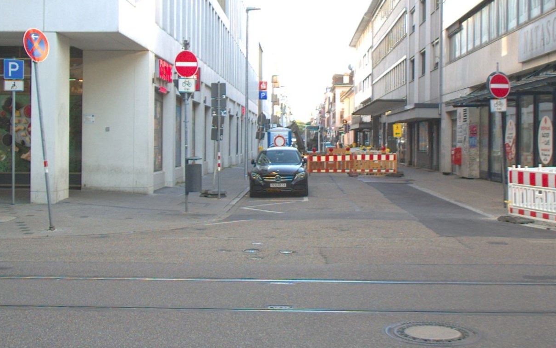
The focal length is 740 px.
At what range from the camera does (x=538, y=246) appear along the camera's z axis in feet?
37.4

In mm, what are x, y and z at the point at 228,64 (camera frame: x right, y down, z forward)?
(-2916, -6100, 43047)

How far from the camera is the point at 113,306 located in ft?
23.3

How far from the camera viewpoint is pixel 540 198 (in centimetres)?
1489

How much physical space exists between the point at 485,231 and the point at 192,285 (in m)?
7.22

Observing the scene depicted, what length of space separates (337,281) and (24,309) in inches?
133

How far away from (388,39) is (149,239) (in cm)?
4986

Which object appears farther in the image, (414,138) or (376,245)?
(414,138)

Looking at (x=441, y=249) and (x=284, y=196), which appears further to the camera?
(x=284, y=196)

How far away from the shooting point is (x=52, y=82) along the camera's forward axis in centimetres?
1709

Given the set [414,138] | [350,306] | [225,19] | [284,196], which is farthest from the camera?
[414,138]

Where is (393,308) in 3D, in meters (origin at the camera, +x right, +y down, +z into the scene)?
(1.10, 1.21, 7.09)

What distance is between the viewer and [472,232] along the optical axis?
1334 centimetres

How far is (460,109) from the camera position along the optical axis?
32371 mm

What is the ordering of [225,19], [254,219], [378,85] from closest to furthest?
[254,219] < [225,19] < [378,85]

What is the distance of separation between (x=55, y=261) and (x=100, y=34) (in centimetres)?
859

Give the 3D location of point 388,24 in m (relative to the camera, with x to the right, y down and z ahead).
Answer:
(9.00, -11.63, 60.00)

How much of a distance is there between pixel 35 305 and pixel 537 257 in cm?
663

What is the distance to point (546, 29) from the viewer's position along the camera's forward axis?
68.8ft

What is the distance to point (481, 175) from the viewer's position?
30841 millimetres

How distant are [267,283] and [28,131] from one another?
1448cm

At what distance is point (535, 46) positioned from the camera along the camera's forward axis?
21.9m

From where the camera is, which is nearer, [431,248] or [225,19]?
[431,248]
